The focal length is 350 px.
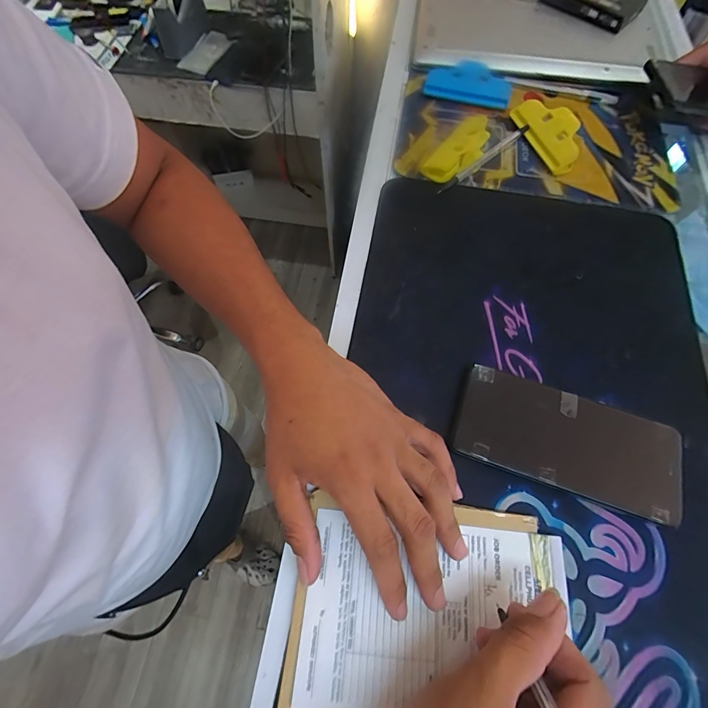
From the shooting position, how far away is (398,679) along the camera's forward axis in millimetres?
209

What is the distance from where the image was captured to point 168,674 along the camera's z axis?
1041 millimetres

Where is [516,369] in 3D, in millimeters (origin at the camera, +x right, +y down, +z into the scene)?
(136, 13, 297)

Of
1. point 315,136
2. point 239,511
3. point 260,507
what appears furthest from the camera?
point 260,507

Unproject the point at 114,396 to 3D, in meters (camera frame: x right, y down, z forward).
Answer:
(-0.145, 0.026, 0.214)

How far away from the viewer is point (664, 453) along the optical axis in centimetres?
25.7

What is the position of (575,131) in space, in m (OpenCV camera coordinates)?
(0.242, -0.243, 0.387)

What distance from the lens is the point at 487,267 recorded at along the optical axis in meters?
0.34

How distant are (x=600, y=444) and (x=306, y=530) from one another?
0.718ft

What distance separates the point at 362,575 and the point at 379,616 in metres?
0.02

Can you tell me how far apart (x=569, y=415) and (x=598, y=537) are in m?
0.09

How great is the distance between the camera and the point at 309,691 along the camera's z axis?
20.5 cm

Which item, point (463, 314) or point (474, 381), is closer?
point (474, 381)

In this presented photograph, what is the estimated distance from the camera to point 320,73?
2.754 feet

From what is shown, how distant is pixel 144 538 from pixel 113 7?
1449 millimetres

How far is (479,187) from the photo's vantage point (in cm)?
38.6

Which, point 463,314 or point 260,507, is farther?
point 260,507

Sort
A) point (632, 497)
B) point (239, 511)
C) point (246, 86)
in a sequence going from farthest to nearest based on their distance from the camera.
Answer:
point (246, 86) > point (239, 511) > point (632, 497)

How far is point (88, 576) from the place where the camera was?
0.23 meters

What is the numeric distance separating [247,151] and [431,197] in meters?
1.48

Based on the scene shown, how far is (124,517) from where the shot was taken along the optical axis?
251 millimetres

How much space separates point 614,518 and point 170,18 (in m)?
1.29

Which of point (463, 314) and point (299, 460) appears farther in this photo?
point (463, 314)
